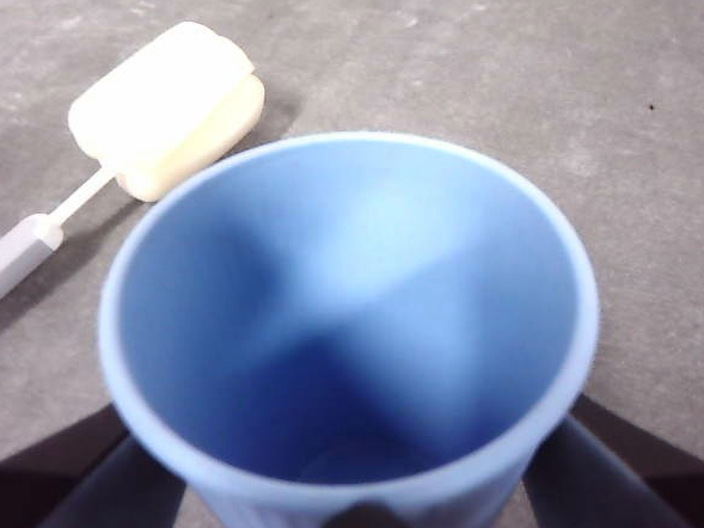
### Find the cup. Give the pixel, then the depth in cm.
x=347, y=337, 13.5 centimeters

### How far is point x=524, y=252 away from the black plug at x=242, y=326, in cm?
I don't see the black plug anywhere in the frame.

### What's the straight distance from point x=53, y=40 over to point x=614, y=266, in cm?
33.2 centimeters.

